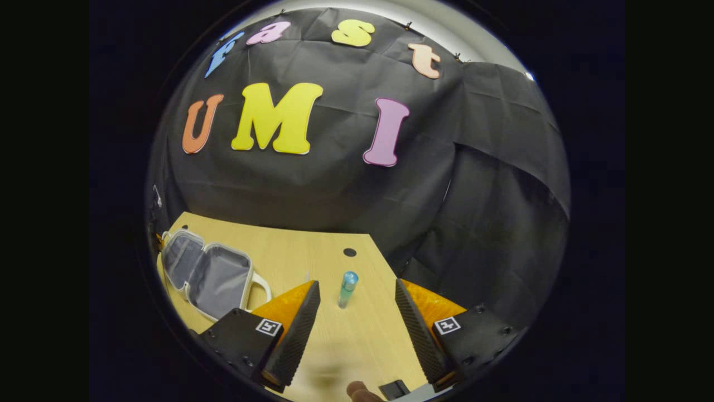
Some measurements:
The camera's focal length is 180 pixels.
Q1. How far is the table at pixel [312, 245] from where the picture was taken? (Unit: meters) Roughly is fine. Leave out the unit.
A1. 0.73

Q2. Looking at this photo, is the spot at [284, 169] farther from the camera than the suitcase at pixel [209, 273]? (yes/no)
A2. yes

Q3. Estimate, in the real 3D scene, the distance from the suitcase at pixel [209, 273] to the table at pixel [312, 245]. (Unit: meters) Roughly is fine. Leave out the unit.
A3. 0.43

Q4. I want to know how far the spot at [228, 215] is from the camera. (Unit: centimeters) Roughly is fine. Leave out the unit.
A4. 68

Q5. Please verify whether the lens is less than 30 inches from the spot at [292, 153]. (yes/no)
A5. yes

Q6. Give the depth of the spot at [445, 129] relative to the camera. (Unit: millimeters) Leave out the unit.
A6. 743

